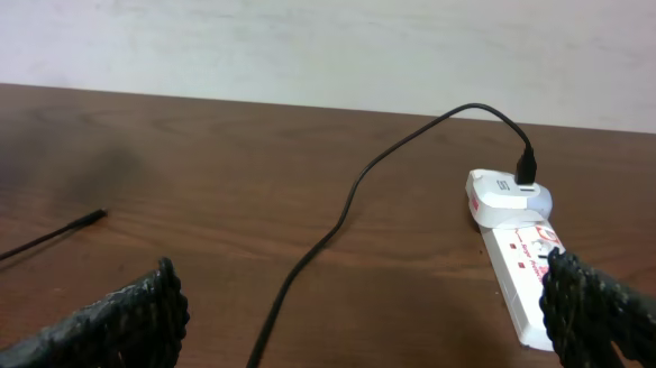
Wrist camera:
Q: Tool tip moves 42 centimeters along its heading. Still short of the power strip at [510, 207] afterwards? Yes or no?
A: no
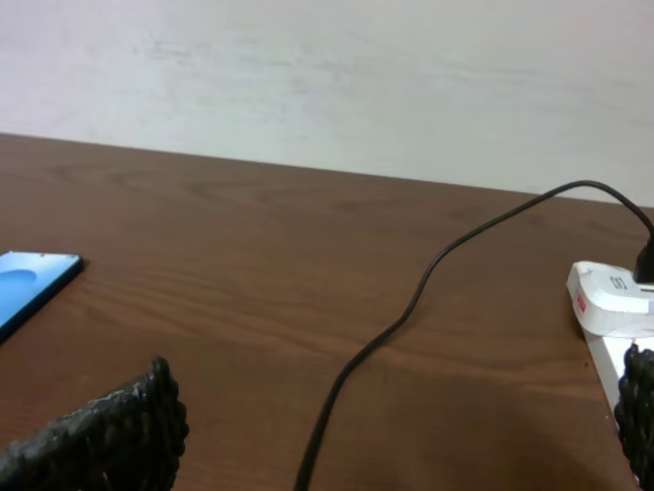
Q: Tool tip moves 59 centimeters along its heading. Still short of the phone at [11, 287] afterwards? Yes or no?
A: no
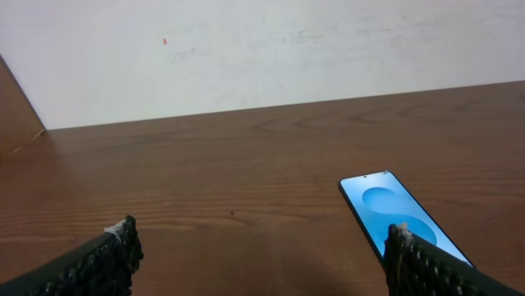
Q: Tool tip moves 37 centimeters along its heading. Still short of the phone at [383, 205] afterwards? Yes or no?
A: no
